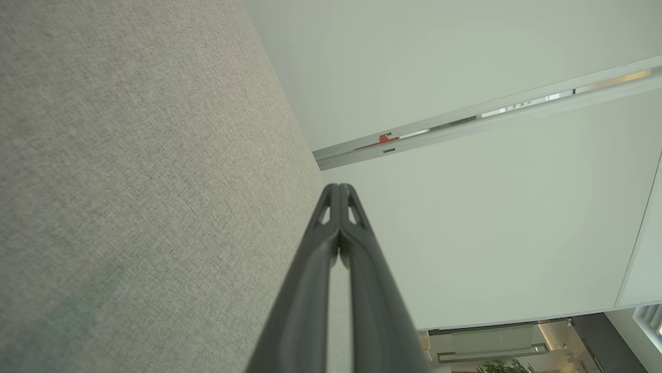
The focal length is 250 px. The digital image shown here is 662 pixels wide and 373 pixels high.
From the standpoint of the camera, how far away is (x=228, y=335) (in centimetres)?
18.5

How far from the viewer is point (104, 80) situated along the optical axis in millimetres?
143

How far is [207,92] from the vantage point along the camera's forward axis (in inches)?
8.69

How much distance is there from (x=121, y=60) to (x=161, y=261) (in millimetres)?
129

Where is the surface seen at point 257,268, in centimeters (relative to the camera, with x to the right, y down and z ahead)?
(-6.6, 8.3, 22.9)

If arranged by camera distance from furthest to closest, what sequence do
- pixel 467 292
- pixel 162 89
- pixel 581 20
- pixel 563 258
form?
pixel 467 292, pixel 563 258, pixel 581 20, pixel 162 89

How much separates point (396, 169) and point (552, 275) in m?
0.745

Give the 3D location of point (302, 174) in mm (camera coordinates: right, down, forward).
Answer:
(-41, -4, 371)

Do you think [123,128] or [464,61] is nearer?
[123,128]

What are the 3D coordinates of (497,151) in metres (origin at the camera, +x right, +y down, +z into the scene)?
(0.474, -0.074, 0.710)

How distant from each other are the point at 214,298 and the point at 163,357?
0.045m

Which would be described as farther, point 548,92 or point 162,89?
point 548,92

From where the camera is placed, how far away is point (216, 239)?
0.193m

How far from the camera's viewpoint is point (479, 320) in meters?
1.077

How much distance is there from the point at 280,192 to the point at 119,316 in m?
0.185

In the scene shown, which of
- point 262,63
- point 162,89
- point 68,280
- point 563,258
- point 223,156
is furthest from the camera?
point 563,258

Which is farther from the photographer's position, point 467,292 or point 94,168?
point 467,292

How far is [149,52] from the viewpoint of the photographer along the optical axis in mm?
175

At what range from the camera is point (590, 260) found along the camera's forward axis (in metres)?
0.855

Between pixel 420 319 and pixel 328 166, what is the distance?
87.1 cm

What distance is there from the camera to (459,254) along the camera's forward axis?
0.919 m

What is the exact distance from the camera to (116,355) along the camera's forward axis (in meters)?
0.121

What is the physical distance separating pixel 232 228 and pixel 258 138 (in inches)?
4.33
